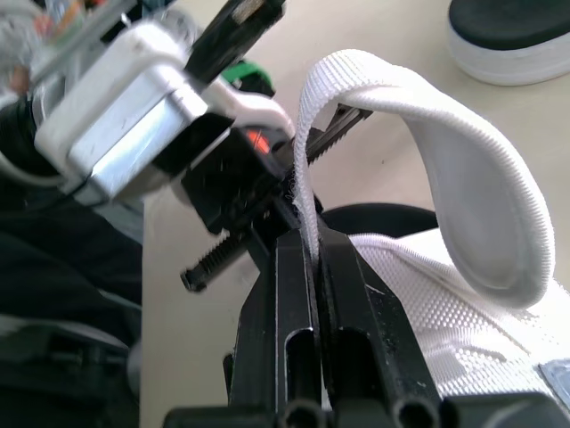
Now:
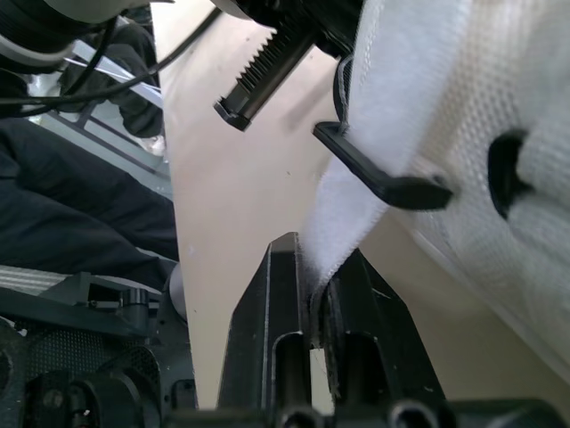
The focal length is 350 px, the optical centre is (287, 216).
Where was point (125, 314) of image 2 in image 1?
[82, 373]
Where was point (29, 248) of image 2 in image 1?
out of view
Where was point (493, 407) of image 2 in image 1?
on the gripper
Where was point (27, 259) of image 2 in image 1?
out of view
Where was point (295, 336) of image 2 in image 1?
on the gripper
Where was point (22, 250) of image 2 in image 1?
out of view
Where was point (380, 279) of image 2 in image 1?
on the gripper
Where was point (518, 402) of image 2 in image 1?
on the gripper
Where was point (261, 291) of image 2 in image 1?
on the gripper
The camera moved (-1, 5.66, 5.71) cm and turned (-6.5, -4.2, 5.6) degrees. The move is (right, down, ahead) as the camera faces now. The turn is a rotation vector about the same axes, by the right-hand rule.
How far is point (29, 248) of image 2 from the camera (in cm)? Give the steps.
Same point in image 1: out of view, so can't triangulate
Depth: about 61.6 cm
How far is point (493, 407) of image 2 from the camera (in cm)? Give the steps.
Same point in image 1: it moves with the camera, so can't triangulate
Depth: about 4.6 cm
